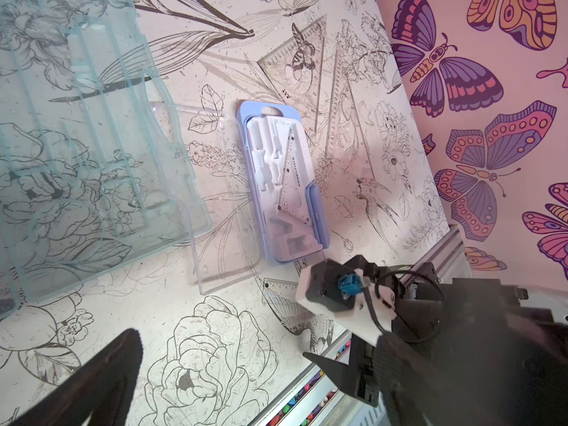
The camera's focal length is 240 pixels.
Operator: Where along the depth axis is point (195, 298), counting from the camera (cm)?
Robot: Point (195, 298) sits about 23.0 cm away.
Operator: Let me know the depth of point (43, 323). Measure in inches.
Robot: Its depth is about 6.3 in.
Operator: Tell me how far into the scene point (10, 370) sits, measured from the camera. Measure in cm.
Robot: Roughly 14.6 cm.
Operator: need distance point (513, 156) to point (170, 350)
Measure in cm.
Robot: Roughly 73.7 cm.
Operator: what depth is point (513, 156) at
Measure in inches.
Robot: Maybe 22.6 in.
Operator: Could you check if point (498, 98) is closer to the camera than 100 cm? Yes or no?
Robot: yes
